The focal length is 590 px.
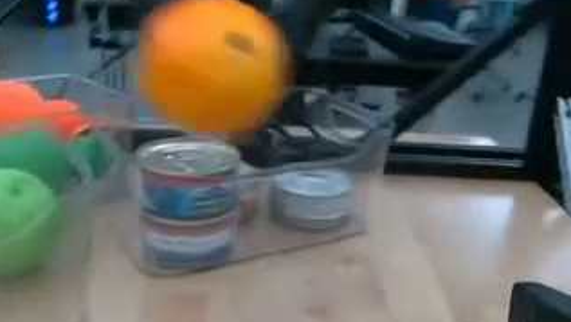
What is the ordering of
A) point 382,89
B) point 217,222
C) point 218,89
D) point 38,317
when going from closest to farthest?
point 218,89
point 38,317
point 217,222
point 382,89

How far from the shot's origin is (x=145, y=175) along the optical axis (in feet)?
1.508

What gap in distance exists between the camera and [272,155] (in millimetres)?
693

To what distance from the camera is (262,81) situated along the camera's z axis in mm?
283

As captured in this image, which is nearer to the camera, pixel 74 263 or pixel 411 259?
pixel 74 263

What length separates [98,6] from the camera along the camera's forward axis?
113.8 centimetres

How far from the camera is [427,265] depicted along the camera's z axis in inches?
19.99

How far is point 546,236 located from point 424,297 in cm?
19.2

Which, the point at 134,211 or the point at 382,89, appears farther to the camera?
the point at 382,89

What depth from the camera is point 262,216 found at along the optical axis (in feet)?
1.666

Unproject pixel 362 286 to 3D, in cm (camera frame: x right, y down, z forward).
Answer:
(6.3, 10.3, 47.0)

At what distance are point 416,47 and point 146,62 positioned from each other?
873mm

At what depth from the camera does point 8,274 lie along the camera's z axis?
0.420 meters

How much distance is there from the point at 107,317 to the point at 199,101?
0.210 meters

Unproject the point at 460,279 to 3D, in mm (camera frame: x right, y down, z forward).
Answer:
(148, 101, 487)

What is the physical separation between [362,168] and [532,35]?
11.48 inches

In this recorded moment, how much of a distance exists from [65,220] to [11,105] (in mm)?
190

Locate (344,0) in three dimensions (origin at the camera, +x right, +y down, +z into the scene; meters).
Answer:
(0.035, -0.094, 0.352)

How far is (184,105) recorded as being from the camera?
0.924 feet

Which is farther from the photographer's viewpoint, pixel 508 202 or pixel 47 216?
pixel 508 202

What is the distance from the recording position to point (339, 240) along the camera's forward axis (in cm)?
54.3

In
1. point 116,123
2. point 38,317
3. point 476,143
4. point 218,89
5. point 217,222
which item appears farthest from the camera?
point 476,143

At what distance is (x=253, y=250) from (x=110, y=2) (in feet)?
2.577
